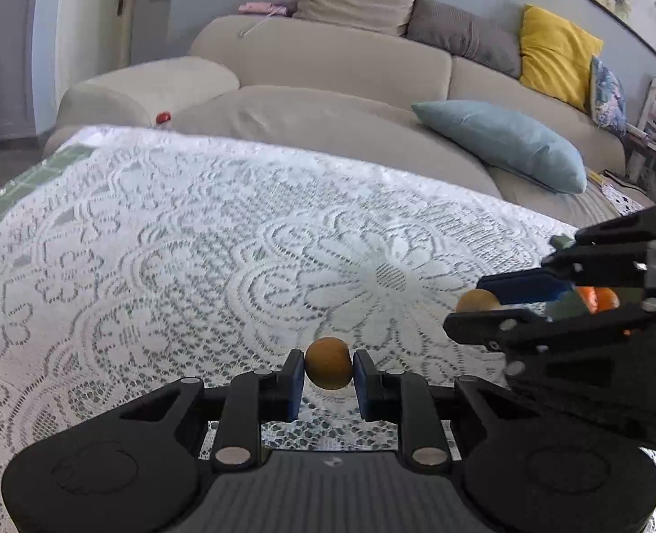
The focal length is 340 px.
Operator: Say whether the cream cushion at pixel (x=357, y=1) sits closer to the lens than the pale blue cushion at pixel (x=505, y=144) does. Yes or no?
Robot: no
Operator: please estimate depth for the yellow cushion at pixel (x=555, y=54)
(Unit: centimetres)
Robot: 92.1 cm
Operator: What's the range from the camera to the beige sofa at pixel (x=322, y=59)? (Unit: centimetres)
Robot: 102.6 cm
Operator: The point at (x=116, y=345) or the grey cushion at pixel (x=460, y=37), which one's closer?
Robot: the point at (x=116, y=345)
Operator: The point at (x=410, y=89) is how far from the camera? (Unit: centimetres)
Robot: 104.9 cm
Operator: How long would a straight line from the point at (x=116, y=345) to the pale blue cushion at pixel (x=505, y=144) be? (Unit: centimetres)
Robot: 77.3 cm
